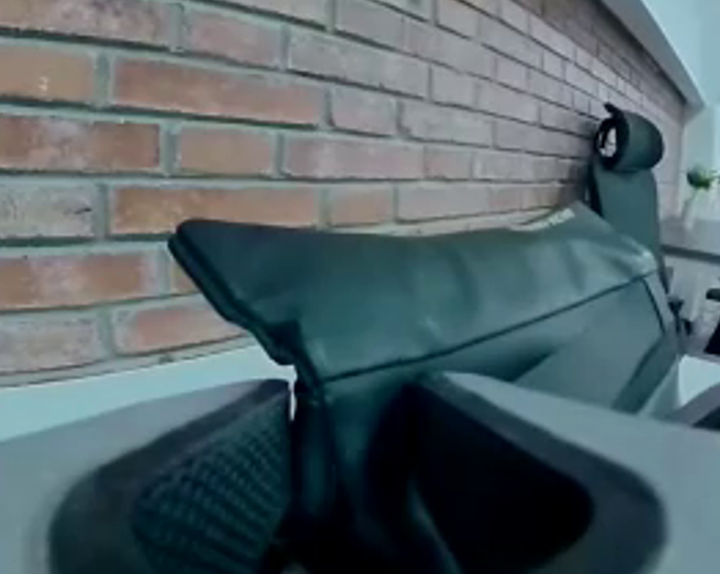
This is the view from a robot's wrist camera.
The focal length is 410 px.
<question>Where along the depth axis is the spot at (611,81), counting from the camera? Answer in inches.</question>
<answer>40.7 in</answer>
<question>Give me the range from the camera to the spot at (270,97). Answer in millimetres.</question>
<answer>403 mm</answer>
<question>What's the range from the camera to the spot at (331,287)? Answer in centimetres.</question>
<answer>11.3 cm</answer>
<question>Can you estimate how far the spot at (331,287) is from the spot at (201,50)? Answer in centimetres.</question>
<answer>35.0 cm</answer>
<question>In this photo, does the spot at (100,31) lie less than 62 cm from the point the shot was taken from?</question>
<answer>yes</answer>
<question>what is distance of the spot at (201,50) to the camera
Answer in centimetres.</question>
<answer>34.1 cm</answer>
